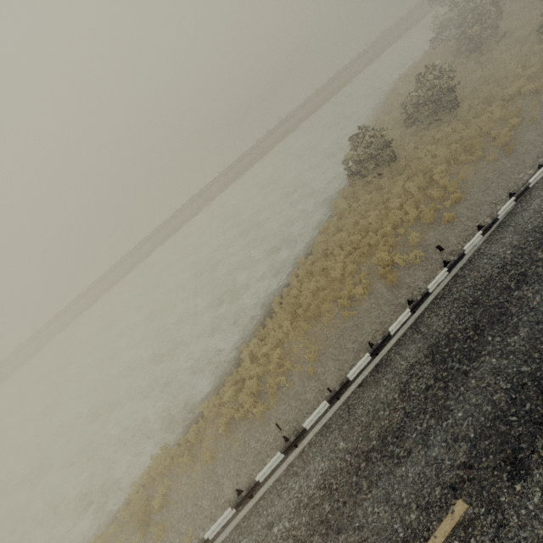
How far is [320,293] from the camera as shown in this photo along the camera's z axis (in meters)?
12.7

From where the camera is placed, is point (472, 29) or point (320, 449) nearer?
point (320, 449)

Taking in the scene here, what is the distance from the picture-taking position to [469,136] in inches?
562

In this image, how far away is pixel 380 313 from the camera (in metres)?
10.5

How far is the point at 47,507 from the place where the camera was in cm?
1400

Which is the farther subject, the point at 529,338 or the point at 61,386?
the point at 61,386

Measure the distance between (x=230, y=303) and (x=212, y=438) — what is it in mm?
7904

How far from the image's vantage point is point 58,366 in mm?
25953

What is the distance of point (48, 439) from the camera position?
1831 cm

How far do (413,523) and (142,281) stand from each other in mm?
29230

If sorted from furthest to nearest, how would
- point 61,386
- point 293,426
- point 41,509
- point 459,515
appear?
1. point 61,386
2. point 41,509
3. point 293,426
4. point 459,515

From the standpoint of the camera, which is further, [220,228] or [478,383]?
[220,228]

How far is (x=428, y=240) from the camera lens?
11602 mm

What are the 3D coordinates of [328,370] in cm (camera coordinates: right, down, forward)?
(212, 367, 1007)

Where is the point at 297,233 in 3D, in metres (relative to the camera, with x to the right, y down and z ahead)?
(1.74, -2.54, 18.27)

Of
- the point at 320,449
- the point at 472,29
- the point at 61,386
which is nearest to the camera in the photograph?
the point at 320,449

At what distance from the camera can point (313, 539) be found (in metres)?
6.93

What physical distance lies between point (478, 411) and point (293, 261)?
36.0ft

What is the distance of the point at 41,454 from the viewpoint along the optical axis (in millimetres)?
17516
